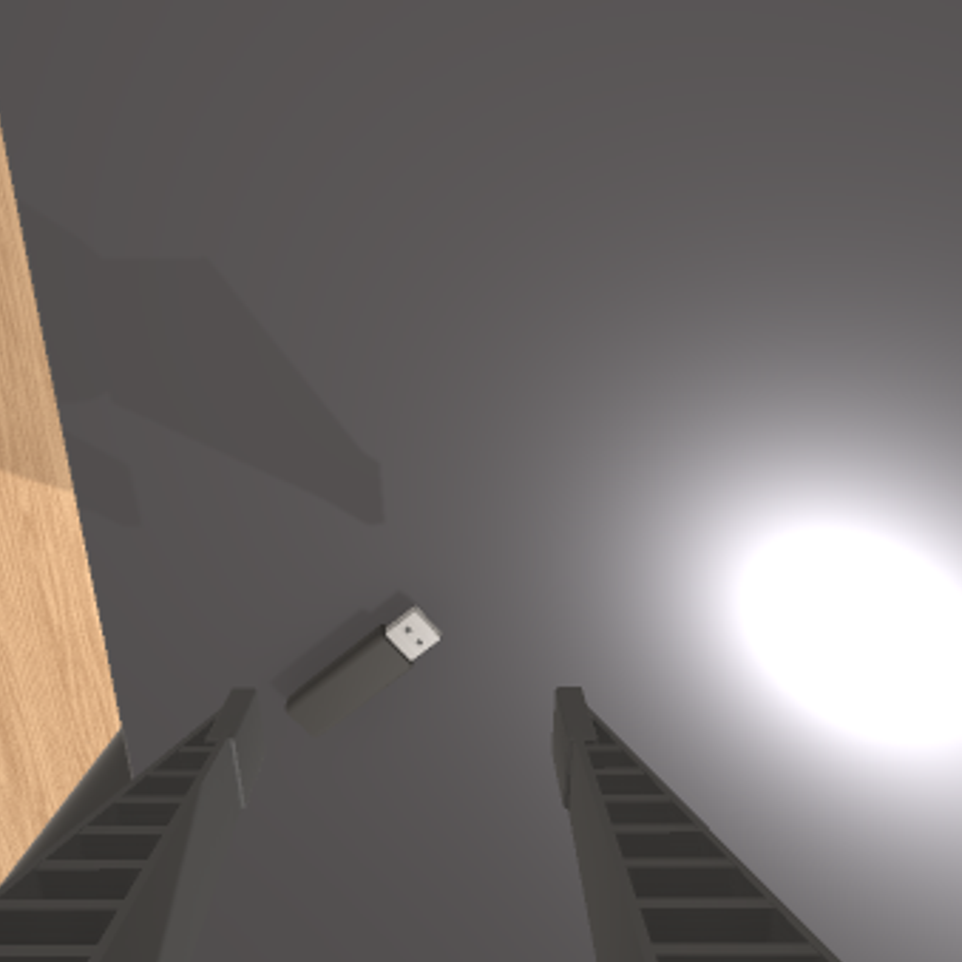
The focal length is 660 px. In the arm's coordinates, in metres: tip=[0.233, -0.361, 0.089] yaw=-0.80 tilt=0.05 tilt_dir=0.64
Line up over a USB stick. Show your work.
USB stick: pixel (361, 673)
Where the gripper would land: (418, 599)
Gap right in the picture ~ -0.017 m
Gap up in the picture ~ -0.021 m
Picture right, in the arm's axes = (cos(yaw), sin(yaw)) = (cos(-0.80), sin(-0.80)) = (0.697, -0.717)
Picture up, in the arm's axes = (-sin(yaw), cos(yaw)) = (0.717, 0.697)
Move = gap right * picture right + gap up * picture up = -0.017 * (0.697, -0.717) + (-0.021) * (0.717, 0.697) = (-0.027, -0.002) m
Goal = tip + move = (0.233, -0.361) + (-0.027, -0.002) = (0.206, -0.363) m
Length of the move = sqrt((-0.027)**2 + (-0.002)**2) = 0.027 m
Lined up before moving (within 0.02 m)? 0.027 >= 0.02, so no
